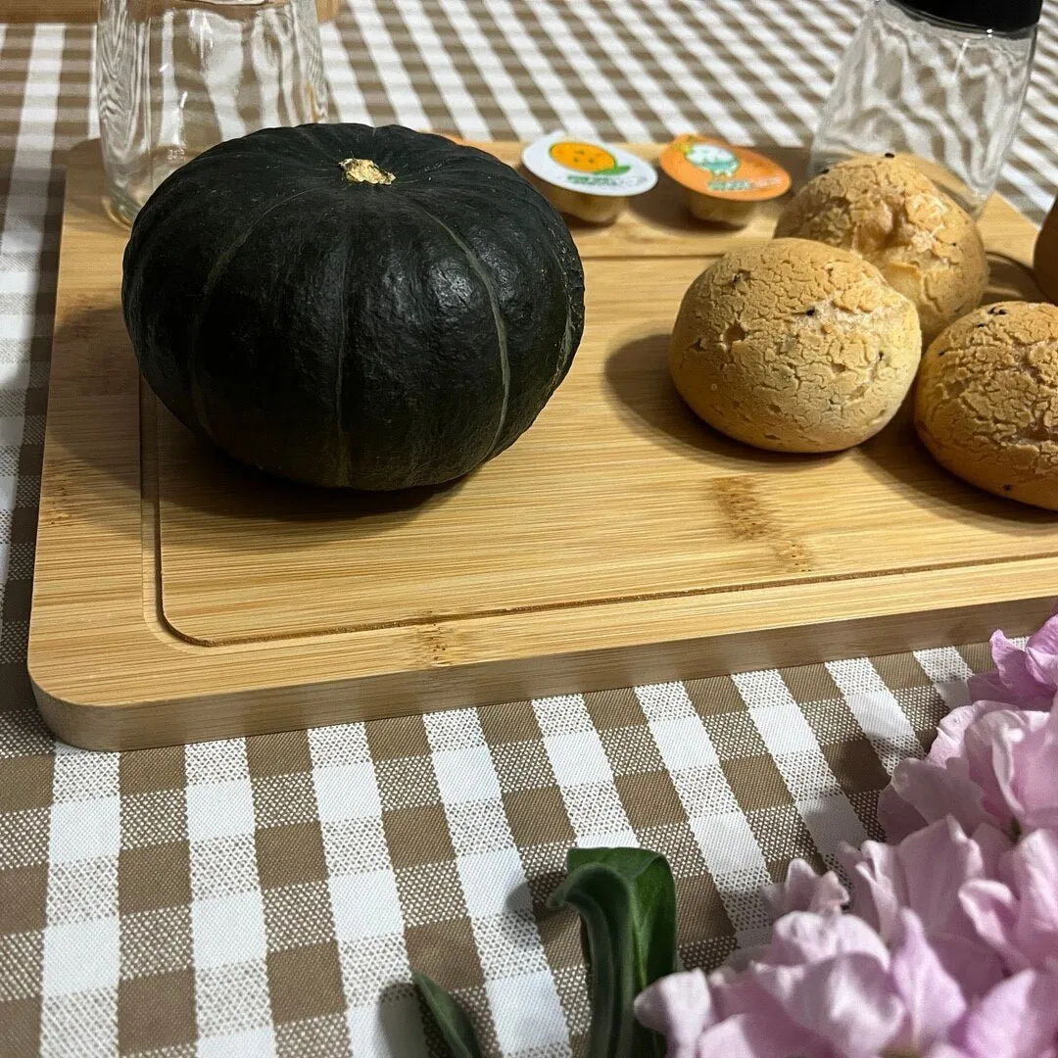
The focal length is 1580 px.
viewer distance to the golden brown bun at pixel (793, 347): 433 millimeters
viewer distance to the sealed plastic cup lid at pixel (587, 167): 560 millimeters
viewer distance to the dark green kabocha pumpkin at pixel (354, 303): 381 millimeters
viewer distance to the point at (786, 616): 406 millimeters
